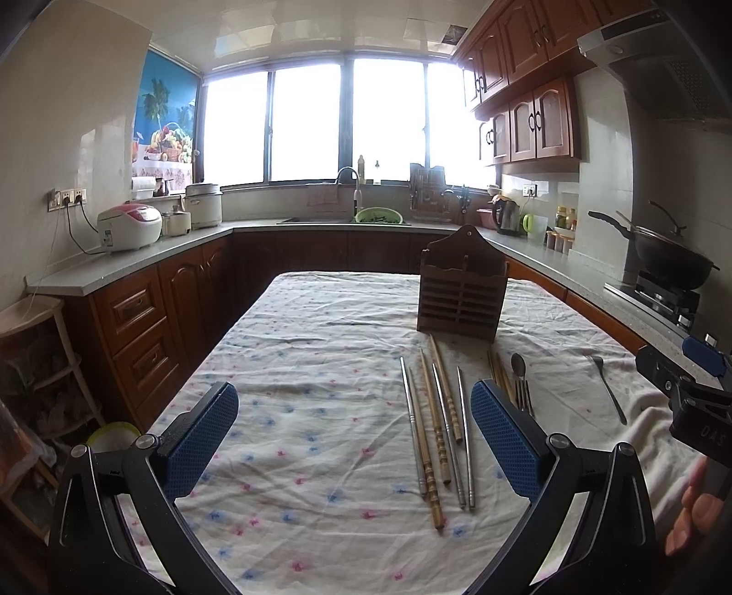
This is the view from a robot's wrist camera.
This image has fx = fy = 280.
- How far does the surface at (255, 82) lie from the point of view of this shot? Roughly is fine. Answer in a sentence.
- The z-distance from the camera to the surface at (255, 82) is 1.8 m.
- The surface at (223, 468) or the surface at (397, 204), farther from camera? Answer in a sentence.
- Looking at the surface at (223, 468) and the surface at (397, 204), the one further back is the surface at (397, 204).
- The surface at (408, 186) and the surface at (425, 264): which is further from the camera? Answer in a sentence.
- Comparing the surface at (425, 264) and the surface at (408, 186), the more distant object is the surface at (408, 186).
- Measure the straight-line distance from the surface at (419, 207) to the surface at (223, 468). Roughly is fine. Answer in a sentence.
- The straight-line distance between the surface at (419, 207) and the surface at (223, 468) is 1.9 m.
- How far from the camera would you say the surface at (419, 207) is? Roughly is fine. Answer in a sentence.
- By my estimate, the surface at (419, 207) is 1.8 m from the camera.
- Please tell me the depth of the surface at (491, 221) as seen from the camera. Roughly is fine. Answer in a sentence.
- Looking through the camera, the surface at (491, 221) is about 1.7 m away.
